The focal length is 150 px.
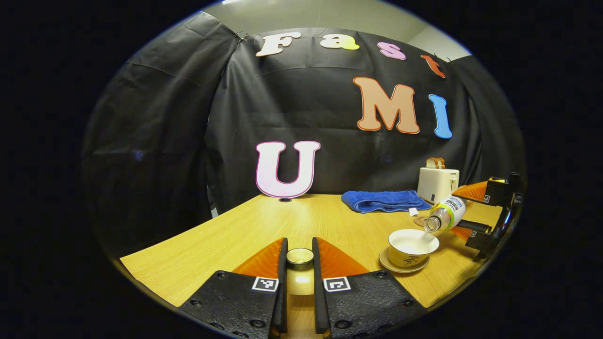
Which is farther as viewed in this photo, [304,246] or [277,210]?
[277,210]

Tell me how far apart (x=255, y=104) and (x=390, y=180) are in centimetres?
81.6

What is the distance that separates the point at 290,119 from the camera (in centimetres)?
70.4

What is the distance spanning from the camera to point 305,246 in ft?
0.805

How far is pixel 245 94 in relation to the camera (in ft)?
2.244

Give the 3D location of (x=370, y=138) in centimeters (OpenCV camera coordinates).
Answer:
(32.1, -18.1, 62.8)

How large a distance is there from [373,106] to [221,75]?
83.6 cm

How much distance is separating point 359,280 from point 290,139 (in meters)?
0.710

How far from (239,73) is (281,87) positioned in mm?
294

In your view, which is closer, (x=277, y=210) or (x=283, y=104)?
(x=277, y=210)

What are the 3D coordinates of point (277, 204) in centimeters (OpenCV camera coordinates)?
(-8.4, 13.1, 53.0)

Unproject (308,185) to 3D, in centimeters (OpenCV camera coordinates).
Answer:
(3.7, 6.5, 65.7)

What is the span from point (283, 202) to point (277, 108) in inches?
20.76

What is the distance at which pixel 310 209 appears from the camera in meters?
0.484

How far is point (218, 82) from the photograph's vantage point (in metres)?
0.600

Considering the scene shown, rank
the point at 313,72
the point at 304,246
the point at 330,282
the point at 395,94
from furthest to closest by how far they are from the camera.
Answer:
1. the point at 313,72
2. the point at 395,94
3. the point at 304,246
4. the point at 330,282

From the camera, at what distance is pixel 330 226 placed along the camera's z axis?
1.117 feet

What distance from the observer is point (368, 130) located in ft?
2.031

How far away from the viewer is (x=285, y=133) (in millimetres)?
717

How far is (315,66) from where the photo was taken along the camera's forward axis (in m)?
0.621

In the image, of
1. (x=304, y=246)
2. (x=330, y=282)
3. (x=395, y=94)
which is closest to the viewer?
(x=330, y=282)

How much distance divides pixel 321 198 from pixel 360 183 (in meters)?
0.212

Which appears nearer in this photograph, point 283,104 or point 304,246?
point 304,246
